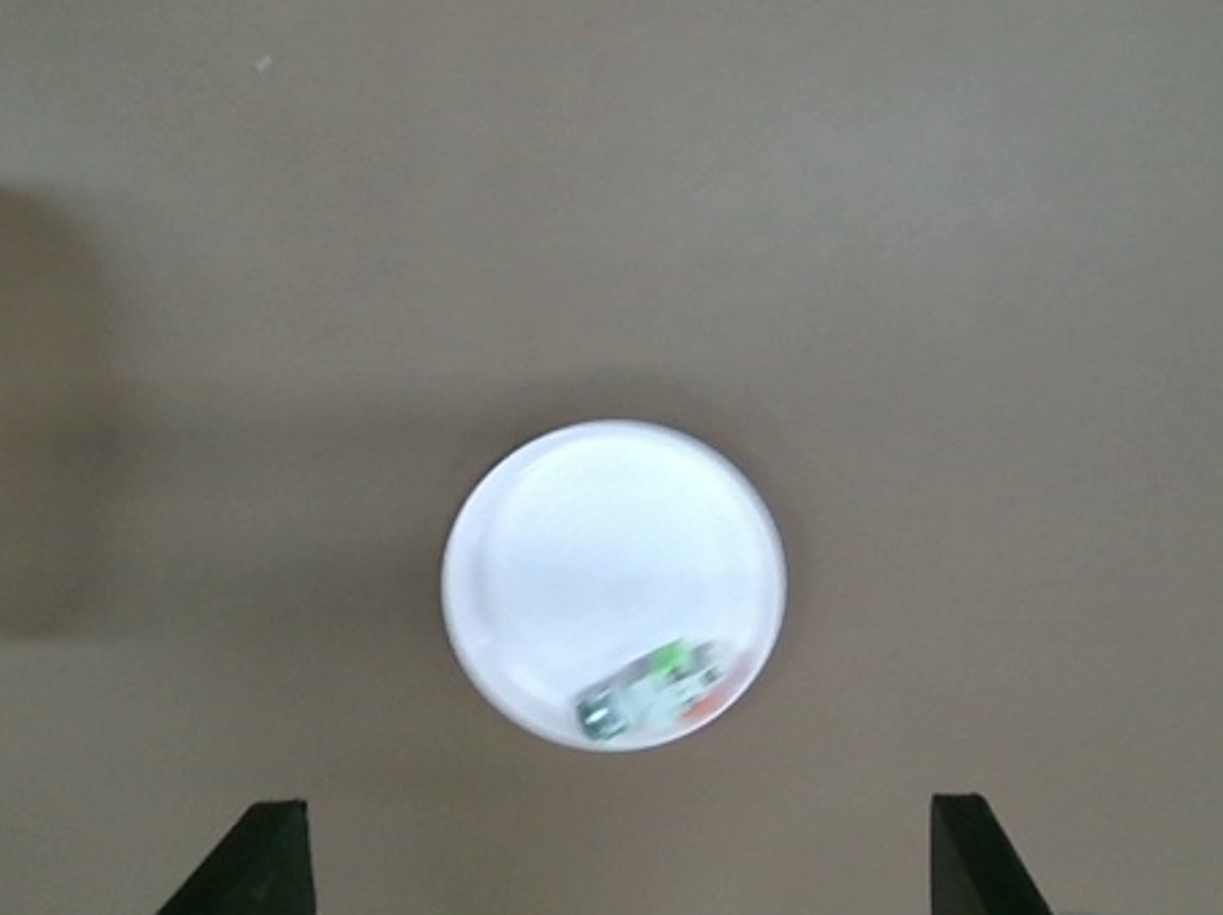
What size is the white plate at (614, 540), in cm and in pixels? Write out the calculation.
Actual size: about 18.7 cm
Edge pixels: (442, 586), (783, 586)
Size in the image = 783 - 442 = 341 px
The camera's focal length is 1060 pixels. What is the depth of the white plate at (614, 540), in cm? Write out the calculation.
Distance = focal length * actual size / size in the image = 1060 * 18.7 / 341 = 58.1 cm
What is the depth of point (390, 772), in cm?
61.4
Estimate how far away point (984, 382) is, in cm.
57.8
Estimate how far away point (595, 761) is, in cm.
61.3
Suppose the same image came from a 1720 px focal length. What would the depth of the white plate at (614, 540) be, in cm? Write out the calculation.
Distance = focal length * actual size / size in the image = 1720 * 18.7 / 341 = 94.3 cm
